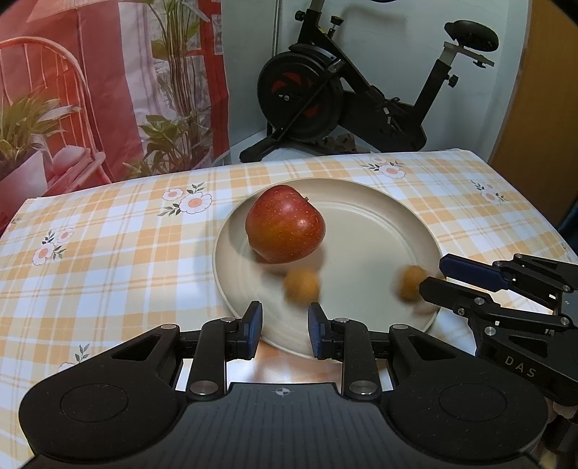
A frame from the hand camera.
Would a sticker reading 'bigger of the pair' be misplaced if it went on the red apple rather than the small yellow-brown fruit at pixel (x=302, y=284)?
No.

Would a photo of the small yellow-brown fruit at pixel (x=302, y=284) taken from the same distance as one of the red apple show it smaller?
Yes.

